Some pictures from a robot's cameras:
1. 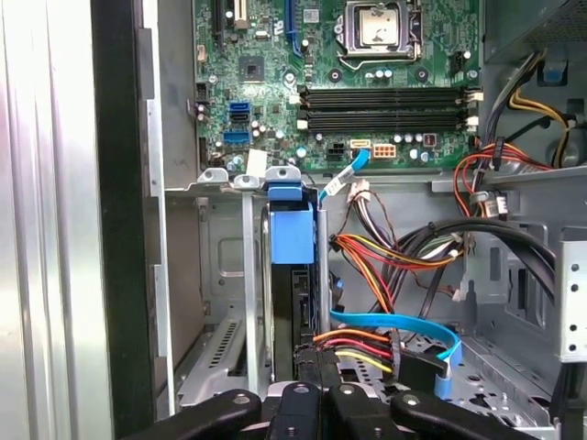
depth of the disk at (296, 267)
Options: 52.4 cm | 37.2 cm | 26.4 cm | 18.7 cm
18.7 cm
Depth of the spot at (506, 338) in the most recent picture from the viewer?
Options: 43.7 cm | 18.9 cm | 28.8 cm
28.8 cm
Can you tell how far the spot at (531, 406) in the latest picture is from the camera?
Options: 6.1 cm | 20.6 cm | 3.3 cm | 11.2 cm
20.6 cm
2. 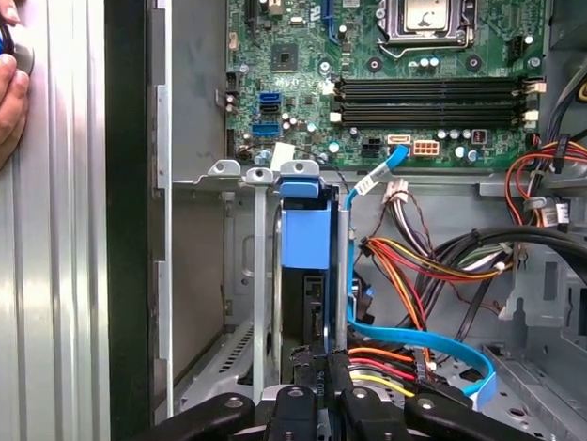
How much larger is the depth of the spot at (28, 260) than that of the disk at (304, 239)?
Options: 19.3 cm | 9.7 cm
19.3 cm
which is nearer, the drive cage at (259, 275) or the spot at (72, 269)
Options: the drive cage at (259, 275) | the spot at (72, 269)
the drive cage at (259, 275)
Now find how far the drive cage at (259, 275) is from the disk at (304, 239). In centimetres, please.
2.8 cm
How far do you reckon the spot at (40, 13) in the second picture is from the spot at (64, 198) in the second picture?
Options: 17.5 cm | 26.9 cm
17.5 cm
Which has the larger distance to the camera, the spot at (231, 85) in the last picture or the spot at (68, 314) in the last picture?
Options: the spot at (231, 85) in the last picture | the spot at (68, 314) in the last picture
the spot at (68, 314) in the last picture
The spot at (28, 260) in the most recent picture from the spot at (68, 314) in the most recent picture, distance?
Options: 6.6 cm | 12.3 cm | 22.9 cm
6.6 cm
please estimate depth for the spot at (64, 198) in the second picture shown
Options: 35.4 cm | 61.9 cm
35.4 cm
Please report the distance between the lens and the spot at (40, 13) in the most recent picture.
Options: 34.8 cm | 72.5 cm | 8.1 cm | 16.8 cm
34.8 cm
